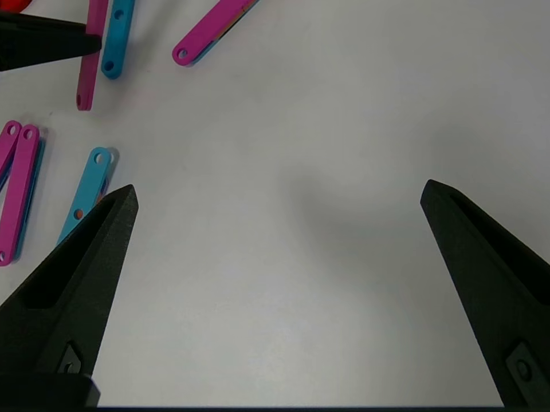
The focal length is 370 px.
the surface at (278, 241) depth from viewpoint	278 millimetres
real distance the surface at (43, 167) to the surface at (41, 229)	57 millimetres
the surface at (155, 247) depth value	295 millimetres
estimated depth of the surface at (43, 167)	329 millimetres
farther of the surface at (41, 229) and the surface at (532, 24)	The surface at (41, 229)
distance camera to the surface at (482, 131)	266 millimetres
